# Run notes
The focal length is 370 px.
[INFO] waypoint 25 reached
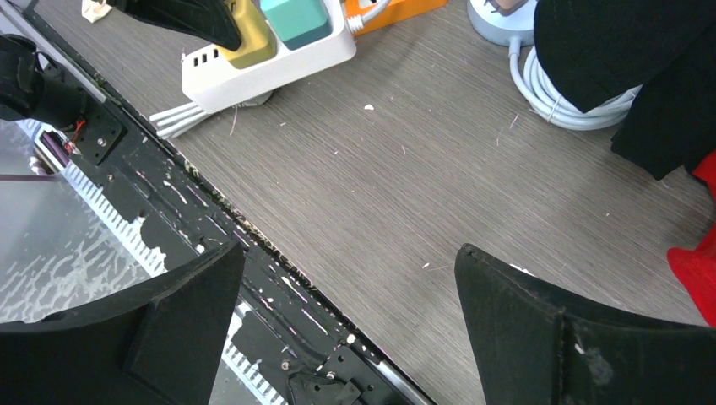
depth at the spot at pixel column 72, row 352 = 6 cm
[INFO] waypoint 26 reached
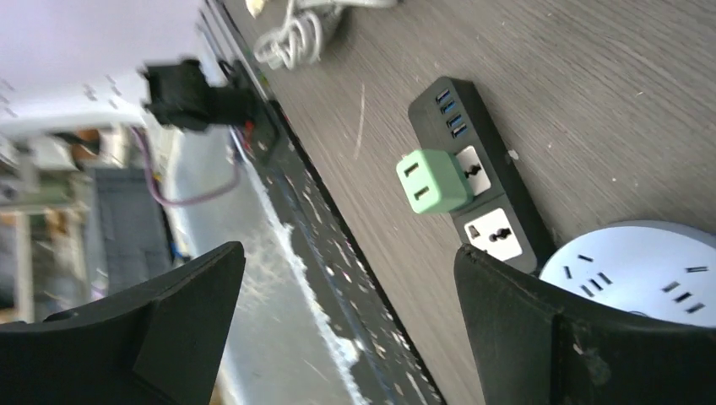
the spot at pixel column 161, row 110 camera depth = 48 cm
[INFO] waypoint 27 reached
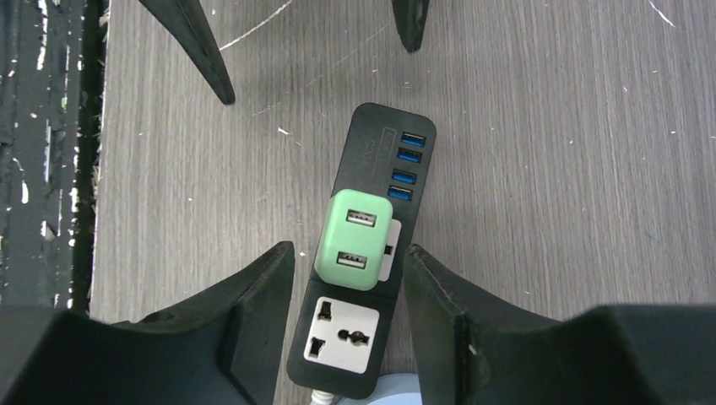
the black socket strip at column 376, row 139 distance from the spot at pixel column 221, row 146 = 10 cm
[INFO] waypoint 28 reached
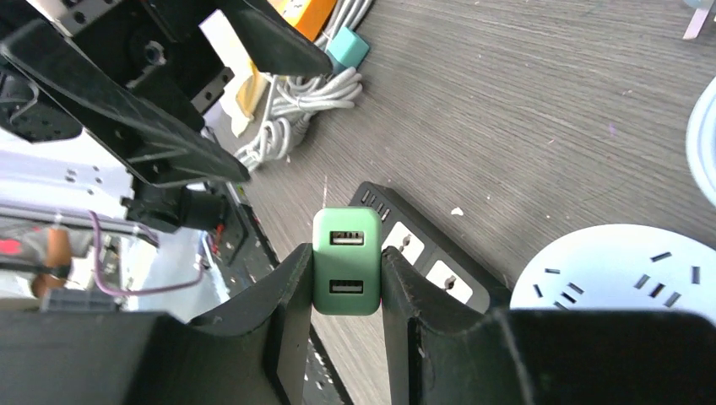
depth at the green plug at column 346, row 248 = 13 cm
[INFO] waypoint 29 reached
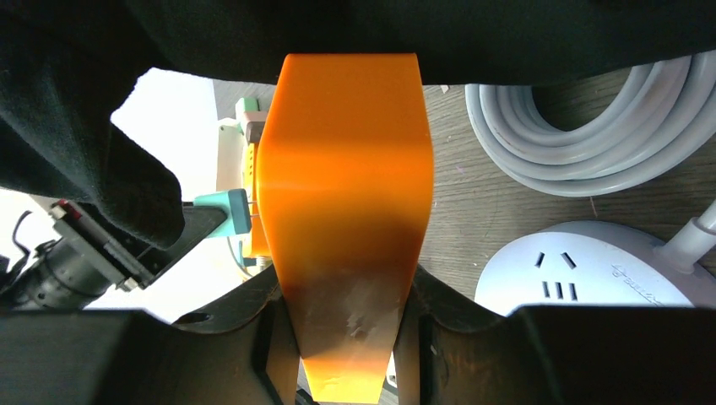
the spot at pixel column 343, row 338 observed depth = 11 cm
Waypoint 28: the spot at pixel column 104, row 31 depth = 21 cm
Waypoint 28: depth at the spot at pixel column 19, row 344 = 3 cm
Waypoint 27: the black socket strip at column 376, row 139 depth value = 20 cm
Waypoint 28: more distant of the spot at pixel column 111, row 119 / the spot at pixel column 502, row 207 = the spot at pixel column 502, row 207
